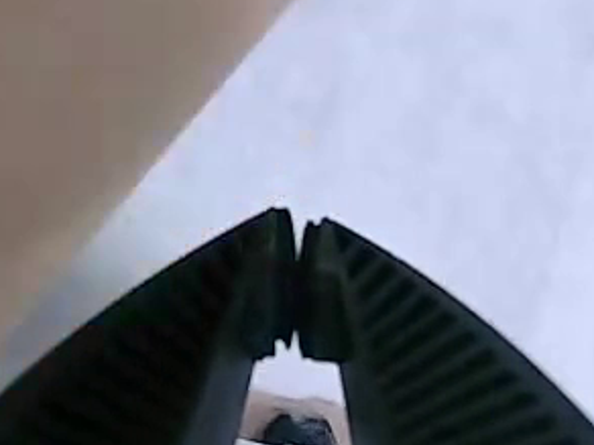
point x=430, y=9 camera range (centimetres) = 21
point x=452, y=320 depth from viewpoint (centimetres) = 11
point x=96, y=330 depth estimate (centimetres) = 11
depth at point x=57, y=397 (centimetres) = 10
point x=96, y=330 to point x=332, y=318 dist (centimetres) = 3
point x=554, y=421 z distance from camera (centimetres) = 9
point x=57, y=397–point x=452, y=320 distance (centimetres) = 5
